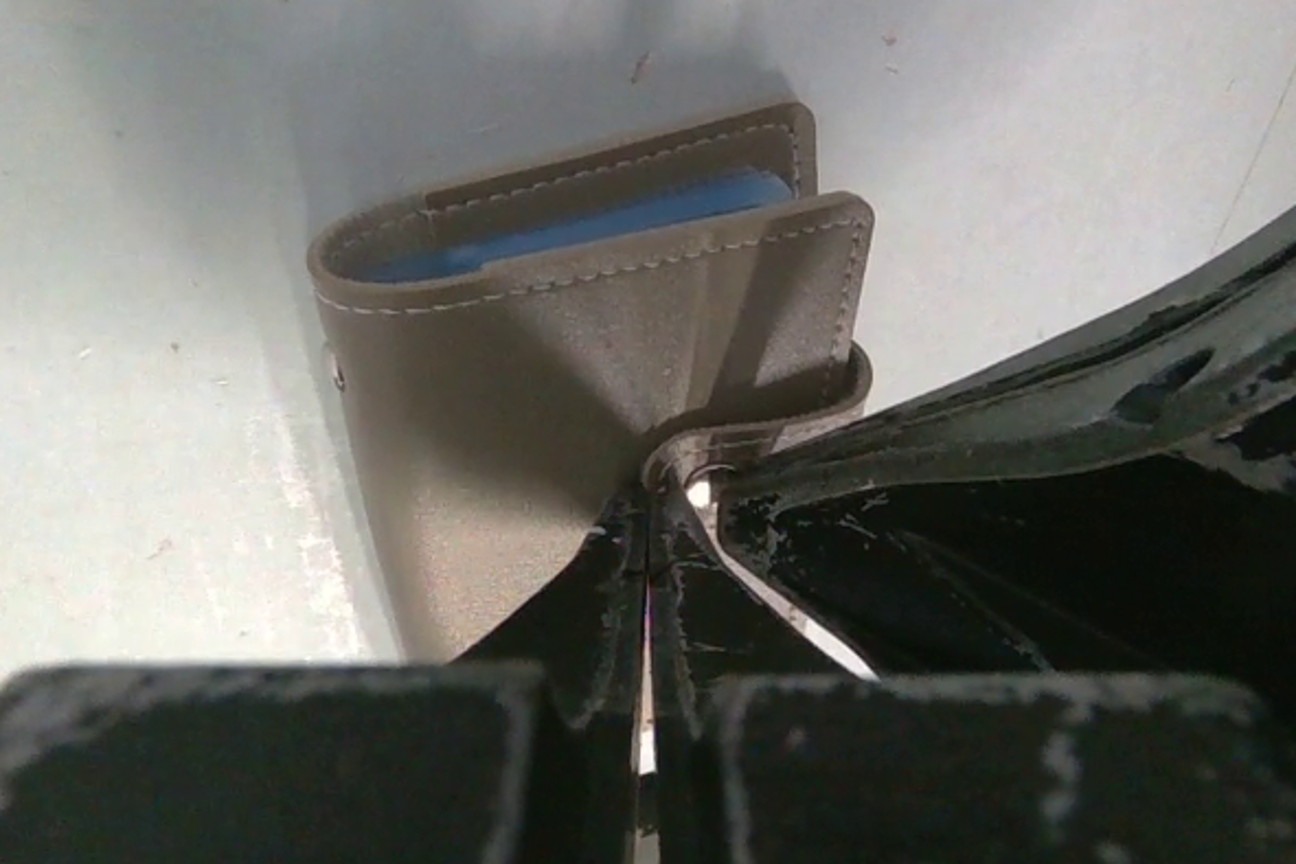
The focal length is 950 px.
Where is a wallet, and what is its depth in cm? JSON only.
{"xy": [586, 310], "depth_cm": 12.2}
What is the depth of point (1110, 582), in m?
0.094
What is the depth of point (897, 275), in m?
0.165
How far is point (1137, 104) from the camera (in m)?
0.167
